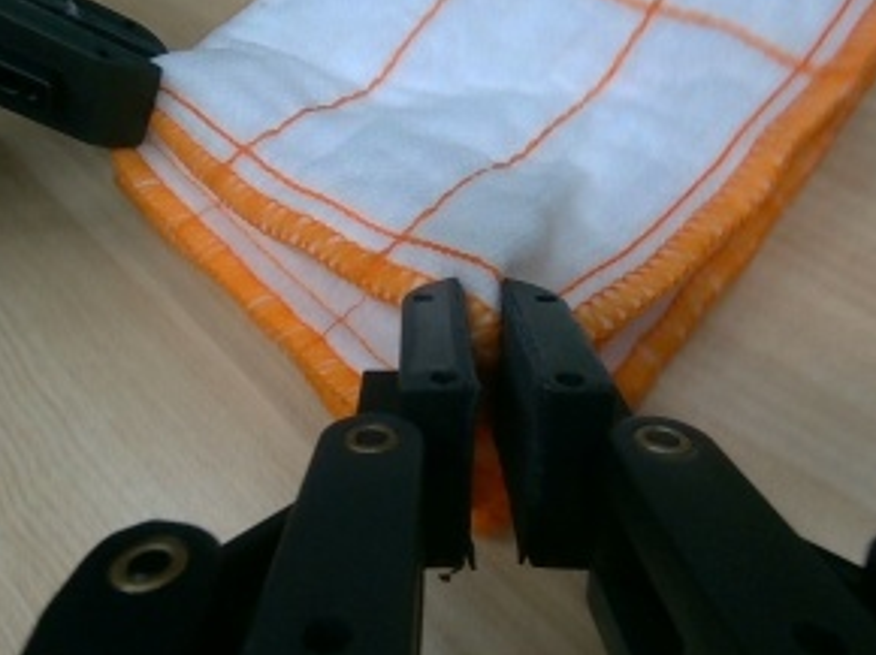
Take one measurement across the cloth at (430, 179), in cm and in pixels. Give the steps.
Real size ≈ 15.6 cm
Edge pixels: (119, 179), (805, 179)
Size in the image = 805 − 119 = 686 px
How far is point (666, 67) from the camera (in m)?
0.126
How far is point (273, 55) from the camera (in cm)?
16.2
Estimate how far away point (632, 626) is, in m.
0.066
